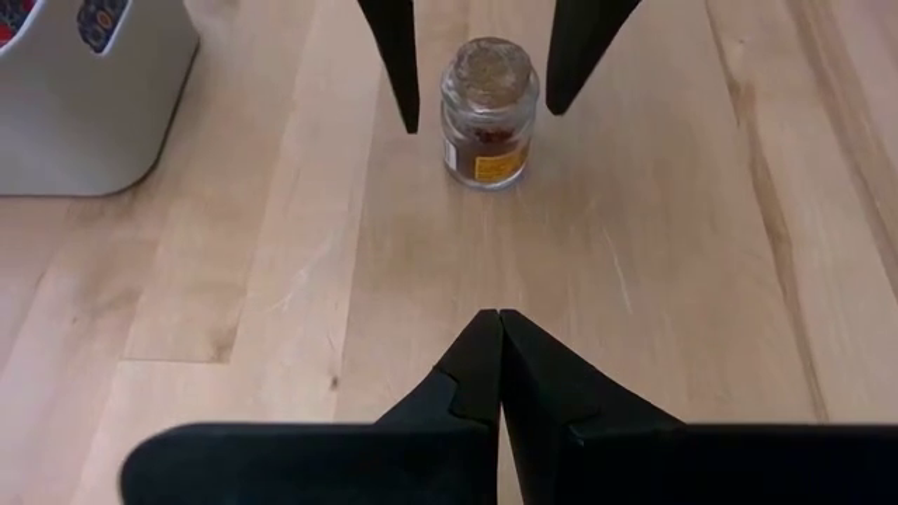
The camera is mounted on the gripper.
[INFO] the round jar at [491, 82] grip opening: 3.7 centimetres
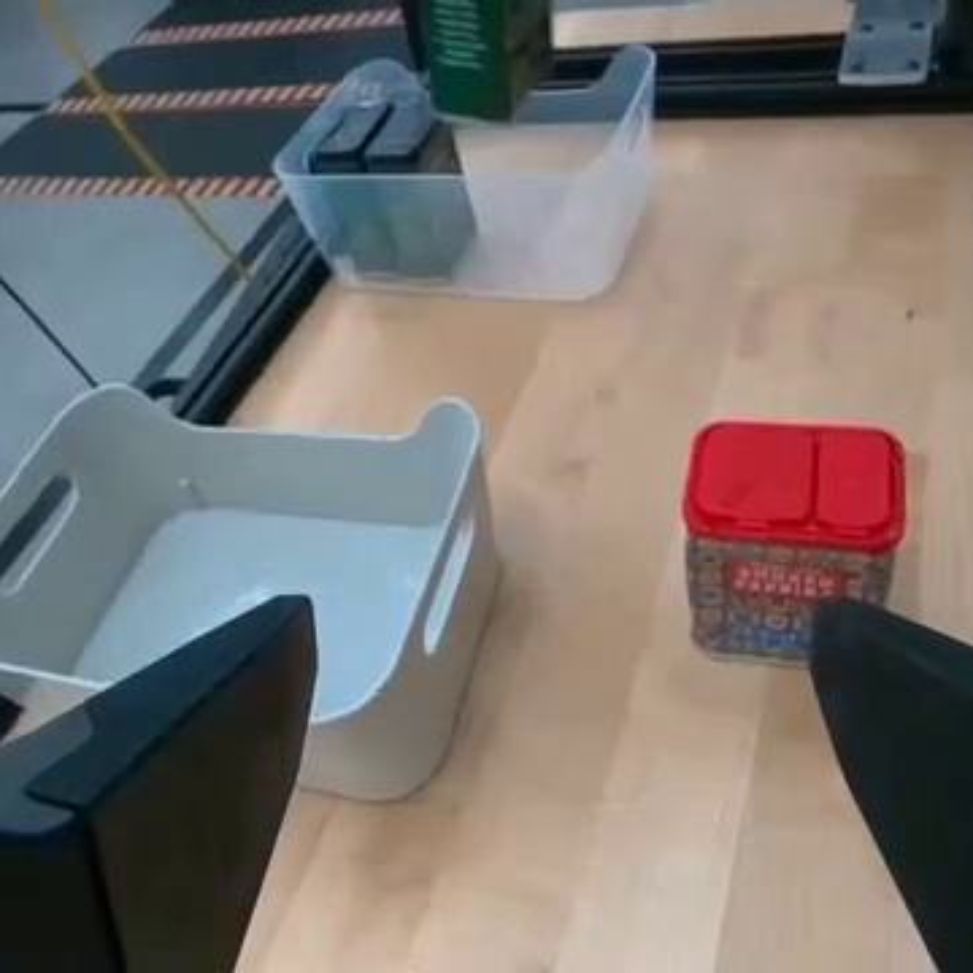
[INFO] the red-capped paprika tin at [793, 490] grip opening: 6.2 centimetres
